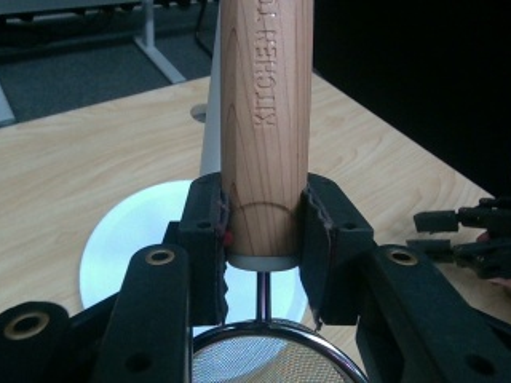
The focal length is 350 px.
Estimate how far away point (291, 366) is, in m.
0.087
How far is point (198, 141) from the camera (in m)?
0.456
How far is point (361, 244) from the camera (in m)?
0.075
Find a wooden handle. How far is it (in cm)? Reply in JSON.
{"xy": [267, 26], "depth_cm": 8.6}
